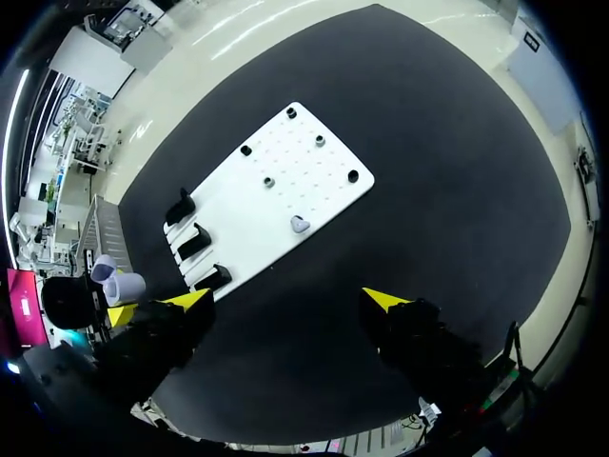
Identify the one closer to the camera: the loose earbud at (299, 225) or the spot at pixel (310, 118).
The loose earbud at (299, 225)
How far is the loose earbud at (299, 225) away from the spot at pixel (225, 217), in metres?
0.114 metres
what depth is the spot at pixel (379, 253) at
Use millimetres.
207 millimetres
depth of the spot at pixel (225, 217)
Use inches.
10.3 inches
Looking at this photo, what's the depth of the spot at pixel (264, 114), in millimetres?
271 millimetres
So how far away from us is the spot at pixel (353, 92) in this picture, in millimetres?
234 millimetres
